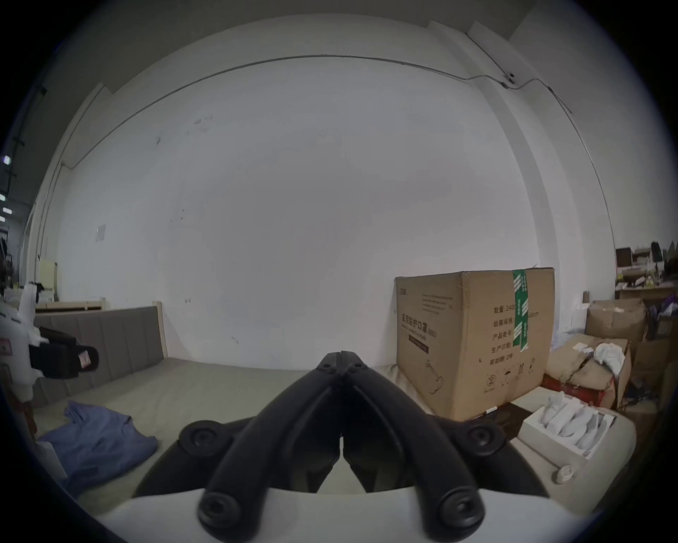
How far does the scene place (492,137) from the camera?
1.16 m

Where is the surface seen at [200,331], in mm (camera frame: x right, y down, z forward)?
(-861, 371, 1020)

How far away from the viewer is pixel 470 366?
468 mm

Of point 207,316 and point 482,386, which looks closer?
point 482,386

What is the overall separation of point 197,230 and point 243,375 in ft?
3.02

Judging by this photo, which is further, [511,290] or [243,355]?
[243,355]

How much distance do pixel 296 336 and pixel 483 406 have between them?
36.88 inches

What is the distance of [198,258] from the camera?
105.2cm

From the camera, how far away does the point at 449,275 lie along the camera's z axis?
55.4 centimetres

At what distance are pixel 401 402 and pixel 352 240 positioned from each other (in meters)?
1.06

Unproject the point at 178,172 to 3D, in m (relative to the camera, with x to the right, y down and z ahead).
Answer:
(-1.217, -0.754, 1.081)

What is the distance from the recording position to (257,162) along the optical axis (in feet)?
3.61

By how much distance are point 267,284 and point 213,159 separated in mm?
994

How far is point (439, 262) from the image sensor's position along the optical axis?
109.1 centimetres

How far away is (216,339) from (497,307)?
1365 millimetres

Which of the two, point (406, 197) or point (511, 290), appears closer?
point (511, 290)

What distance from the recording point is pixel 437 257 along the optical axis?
109.3 cm

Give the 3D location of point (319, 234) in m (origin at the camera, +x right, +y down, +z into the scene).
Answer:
(-0.110, -0.206, 1.090)

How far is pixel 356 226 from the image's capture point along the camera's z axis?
3.599ft

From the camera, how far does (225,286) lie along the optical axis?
1051mm

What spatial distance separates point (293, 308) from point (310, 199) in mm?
619
